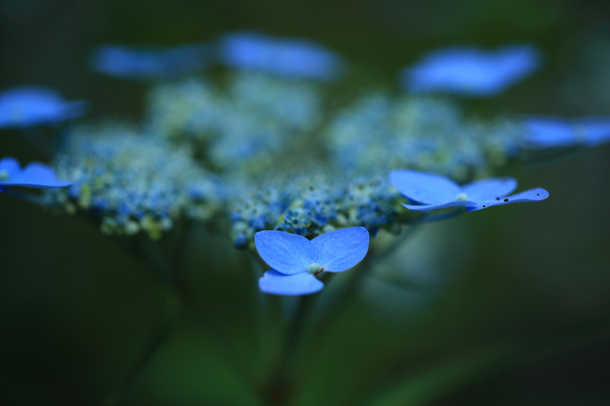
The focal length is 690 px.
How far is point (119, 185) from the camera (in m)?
0.135
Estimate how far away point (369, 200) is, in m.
0.125
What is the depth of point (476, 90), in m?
0.172
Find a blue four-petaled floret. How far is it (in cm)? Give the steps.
Location: (457, 193)
Endpoints: (392, 184), (547, 197)
Size in the image = sqrt((547 - 392)**2 + (197 - 184)**2) = 156 px
True size ~ 2.7 cm
Depth = focal length * true size / size in the image = 690 * 2.7 / 156 = 11.9 cm
